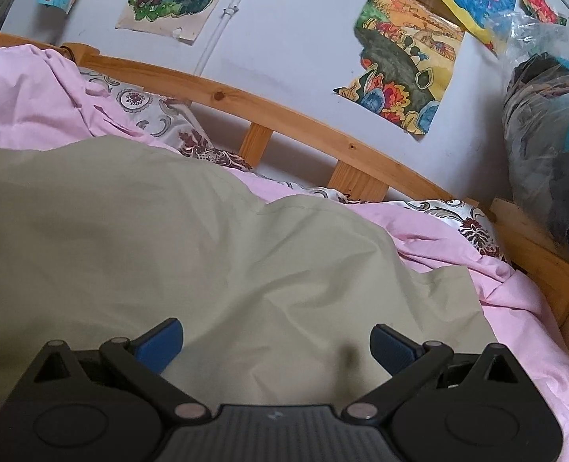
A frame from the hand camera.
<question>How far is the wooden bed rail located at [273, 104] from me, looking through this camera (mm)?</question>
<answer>542 mm</answer>
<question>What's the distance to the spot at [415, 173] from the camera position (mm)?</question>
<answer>564 mm</answer>
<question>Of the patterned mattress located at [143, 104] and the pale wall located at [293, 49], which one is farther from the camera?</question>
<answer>The pale wall</answer>
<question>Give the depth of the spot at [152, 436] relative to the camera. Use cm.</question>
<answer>4.1 cm</answer>
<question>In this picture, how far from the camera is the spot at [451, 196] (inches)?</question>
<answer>22.5 in</answer>
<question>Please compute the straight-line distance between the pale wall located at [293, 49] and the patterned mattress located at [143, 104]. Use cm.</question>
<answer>34.7 cm</answer>
